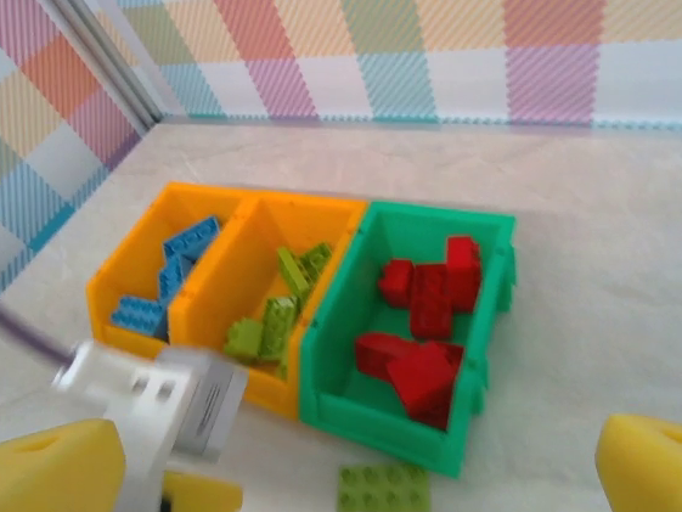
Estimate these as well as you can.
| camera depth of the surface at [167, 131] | 761 mm |
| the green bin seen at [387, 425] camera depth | 316 mm |
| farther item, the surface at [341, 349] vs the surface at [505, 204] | the surface at [505, 204] |
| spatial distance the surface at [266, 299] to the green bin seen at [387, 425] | 188 mm |
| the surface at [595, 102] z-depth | 493 mm |
